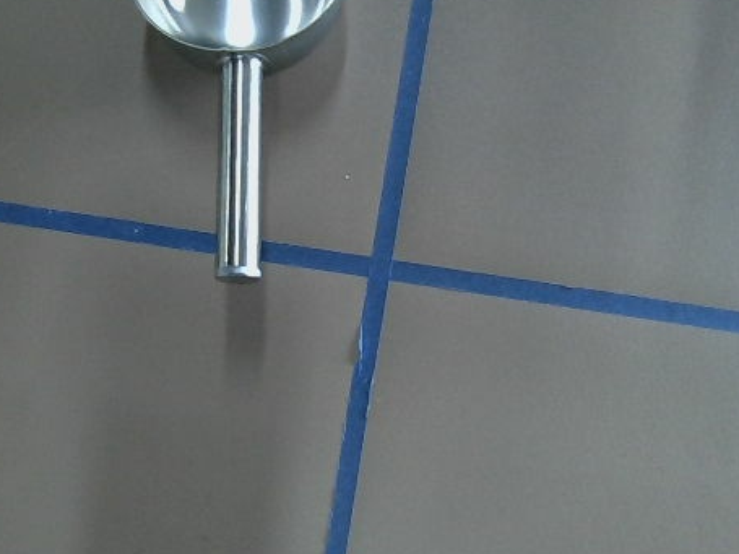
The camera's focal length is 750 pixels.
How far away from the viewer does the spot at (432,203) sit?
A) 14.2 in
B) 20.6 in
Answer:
A
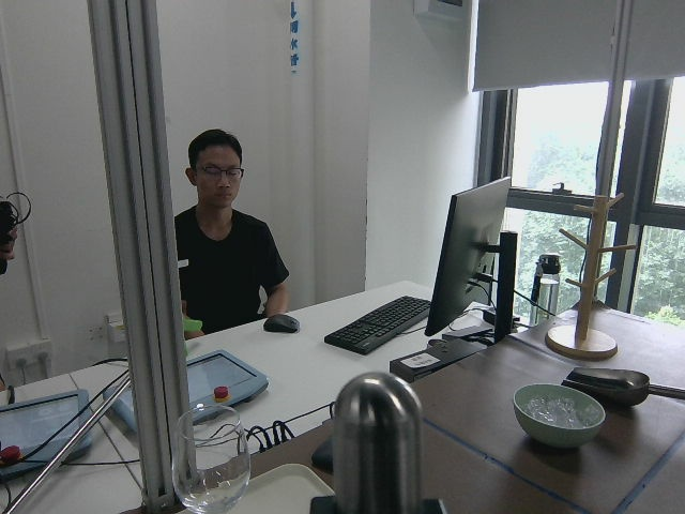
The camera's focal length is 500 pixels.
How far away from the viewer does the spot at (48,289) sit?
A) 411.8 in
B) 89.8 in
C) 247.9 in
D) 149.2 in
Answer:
B
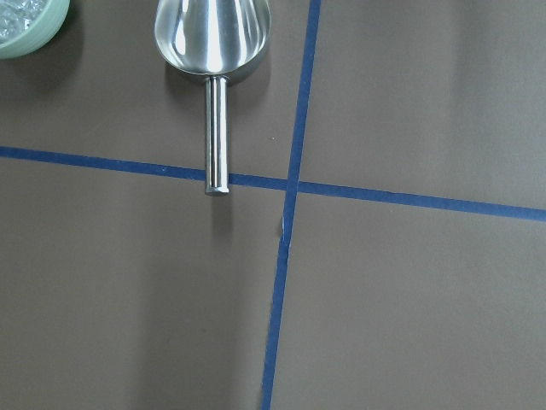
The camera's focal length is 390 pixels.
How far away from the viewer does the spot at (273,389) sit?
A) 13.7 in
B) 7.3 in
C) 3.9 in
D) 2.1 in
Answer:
A
